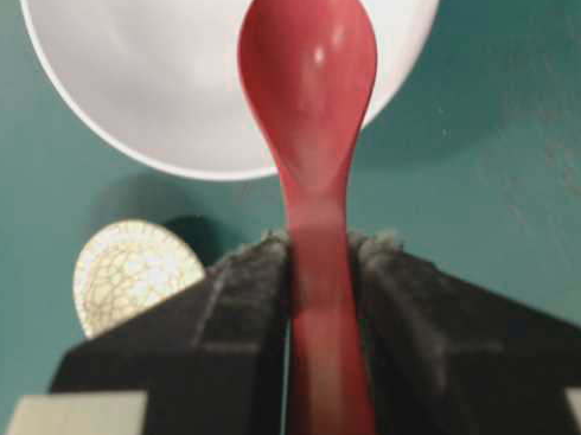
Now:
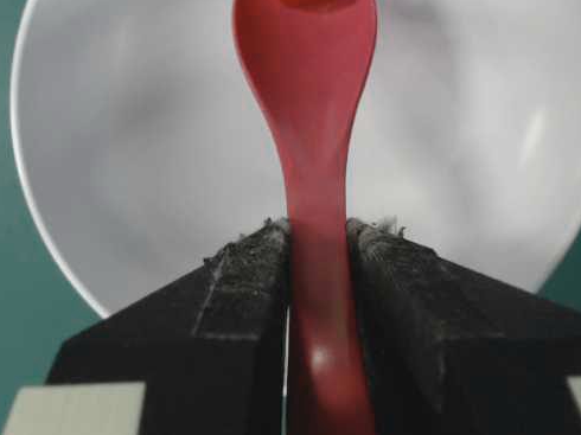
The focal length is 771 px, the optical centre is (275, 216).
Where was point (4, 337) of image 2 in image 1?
[52, 184]
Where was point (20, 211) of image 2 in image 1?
[48, 85]
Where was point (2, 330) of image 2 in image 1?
[50, 178]
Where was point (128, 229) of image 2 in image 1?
[122, 79]
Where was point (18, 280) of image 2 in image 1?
[55, 139]
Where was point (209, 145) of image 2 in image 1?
[177, 8]
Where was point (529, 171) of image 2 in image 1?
out of view
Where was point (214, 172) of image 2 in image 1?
[184, 29]
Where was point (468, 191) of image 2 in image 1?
[373, 12]
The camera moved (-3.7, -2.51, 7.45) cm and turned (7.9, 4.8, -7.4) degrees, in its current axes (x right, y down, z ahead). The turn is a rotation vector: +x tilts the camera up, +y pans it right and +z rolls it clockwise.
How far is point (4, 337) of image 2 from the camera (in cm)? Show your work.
In image 1: (52, 184)
Lens distortion: small
Without the rotation = (52, 184) rotated by (-7.9, -4.8, 7.4) degrees = (-21, 257)
Disparity in y = 257 − 337 = -80 px
Pixels from centre = 257 − 216 = 41 px
Depth = (focal length × move down − pixels from centre × move ahead) ÷ disparity = (771 × (-2.51) − 41 × 7.45) ÷ (-80) = (-1935.21 − 305.45) ÷ (-80) = -2240.66 ÷ (-80) = 28.0 cm
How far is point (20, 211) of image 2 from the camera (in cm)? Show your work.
In image 1: (48, 85)
Lens distortion: small
Without the rotation = (48, 85) rotated by (-7.9, -4.8, 7.4) degrees = (-7, 158)
Disparity in y = 158 − 211 = -53 px
Pixels from centre = 158 − 216 = -58 px
Depth = (focal length × move down − pixels from centre × move ahead) ÷ disparity = (771 × (-2.51) − (-58) × 7.45) ÷ (-53) = (-1935.21 − (-432.1)) ÷ (-53) = -1503.11 ÷ (-53) = 28.4 cm
